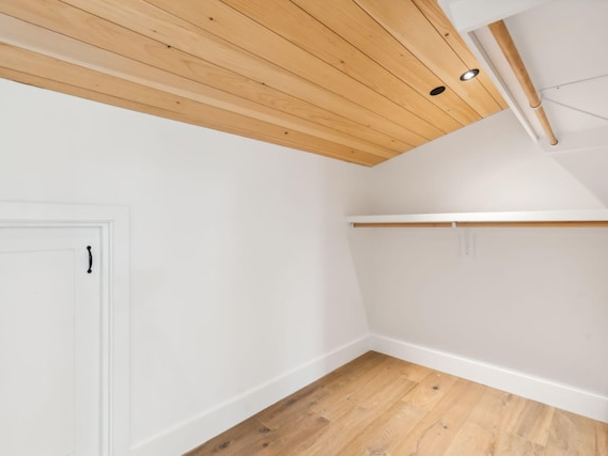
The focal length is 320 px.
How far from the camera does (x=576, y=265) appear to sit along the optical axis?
208 centimetres

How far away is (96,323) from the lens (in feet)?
4.86

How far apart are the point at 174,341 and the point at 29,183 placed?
3.21ft

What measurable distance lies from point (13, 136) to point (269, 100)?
3.55ft

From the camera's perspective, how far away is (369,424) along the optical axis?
1.98m

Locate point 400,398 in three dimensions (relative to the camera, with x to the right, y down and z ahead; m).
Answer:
(0.68, 1.21, 2.25)

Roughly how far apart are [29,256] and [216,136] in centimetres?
106

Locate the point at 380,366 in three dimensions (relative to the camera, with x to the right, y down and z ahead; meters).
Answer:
(0.66, 1.20, 2.75)

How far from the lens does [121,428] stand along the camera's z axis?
150 cm

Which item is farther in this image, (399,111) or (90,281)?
(399,111)

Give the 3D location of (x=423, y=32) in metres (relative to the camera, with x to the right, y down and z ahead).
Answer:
(0.51, -0.84, 1.37)

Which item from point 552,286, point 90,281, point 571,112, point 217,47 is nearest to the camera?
point 217,47

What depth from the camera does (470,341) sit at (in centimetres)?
253

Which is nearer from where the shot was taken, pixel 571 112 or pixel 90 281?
pixel 90 281

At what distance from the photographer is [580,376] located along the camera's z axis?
2.08 m

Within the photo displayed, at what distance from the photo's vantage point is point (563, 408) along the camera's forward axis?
2108mm

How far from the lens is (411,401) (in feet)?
7.30

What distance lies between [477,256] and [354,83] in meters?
1.68

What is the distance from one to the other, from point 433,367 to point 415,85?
7.30 ft

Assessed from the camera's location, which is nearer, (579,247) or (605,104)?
(605,104)

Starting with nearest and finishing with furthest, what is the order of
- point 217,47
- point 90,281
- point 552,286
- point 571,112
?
point 217,47
point 90,281
point 571,112
point 552,286

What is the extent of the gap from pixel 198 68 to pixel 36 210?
861 mm

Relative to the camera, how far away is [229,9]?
107cm
